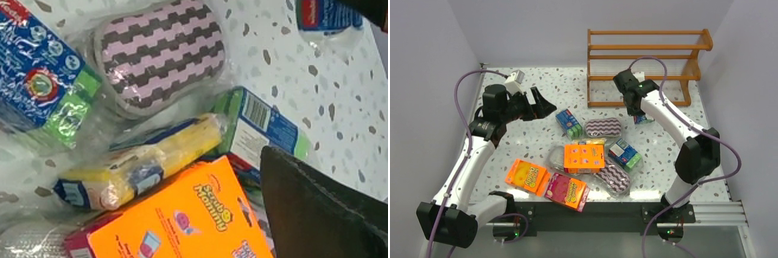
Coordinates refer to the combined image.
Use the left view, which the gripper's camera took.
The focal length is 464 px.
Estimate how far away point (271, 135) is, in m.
0.481
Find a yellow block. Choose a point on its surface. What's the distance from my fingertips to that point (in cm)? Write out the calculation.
Where the fingertips would meet: pixel (124, 154), depth ≈ 14.8 cm
Yellow block: pixel (136, 163), depth ≈ 35.2 cm
Forward = object depth - fingertip depth = 35.2 - 14.8 = 20.4 cm
Right of the fingertips ≈ -0.2 cm
Down from the fingertips ≈ 4.1 cm
Distance = √(forward² + right² + down²) = √(20.4² + (-0.2)² + 4.1²) = 20.8 cm
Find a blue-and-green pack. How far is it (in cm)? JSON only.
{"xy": [6, 75], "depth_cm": 31.6}
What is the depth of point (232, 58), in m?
0.560
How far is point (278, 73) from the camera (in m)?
0.607
